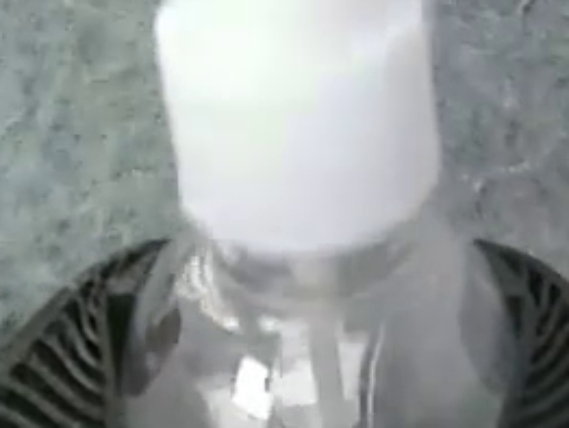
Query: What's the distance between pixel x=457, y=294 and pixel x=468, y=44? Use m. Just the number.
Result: 0.318
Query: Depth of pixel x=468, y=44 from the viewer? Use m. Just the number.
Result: 0.407
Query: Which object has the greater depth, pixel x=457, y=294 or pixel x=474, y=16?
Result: pixel x=474, y=16
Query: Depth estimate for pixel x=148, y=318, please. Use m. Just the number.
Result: 0.110
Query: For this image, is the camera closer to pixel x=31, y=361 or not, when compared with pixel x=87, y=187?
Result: yes
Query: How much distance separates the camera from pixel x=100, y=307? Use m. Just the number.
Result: 0.114
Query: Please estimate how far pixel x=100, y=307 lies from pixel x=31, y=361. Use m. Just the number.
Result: 0.011
